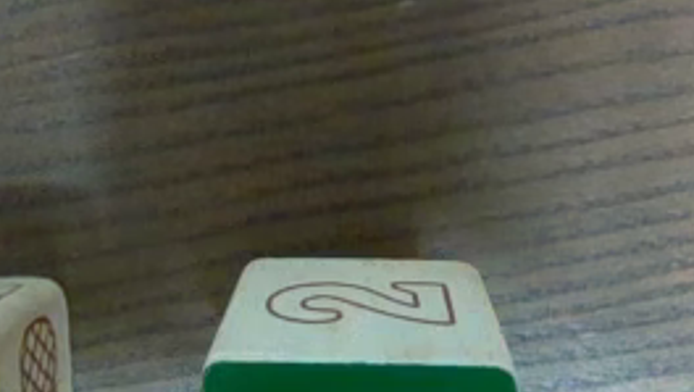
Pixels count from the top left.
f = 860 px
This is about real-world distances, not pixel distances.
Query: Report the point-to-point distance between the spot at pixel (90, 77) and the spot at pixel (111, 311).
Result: 36 millimeters.
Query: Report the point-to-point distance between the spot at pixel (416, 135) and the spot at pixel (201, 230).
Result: 36 millimeters.
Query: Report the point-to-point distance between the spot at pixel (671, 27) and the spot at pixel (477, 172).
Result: 37 millimeters.
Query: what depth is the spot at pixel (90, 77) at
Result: 127 millimeters.
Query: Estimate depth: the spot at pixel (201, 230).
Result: 130 millimeters.
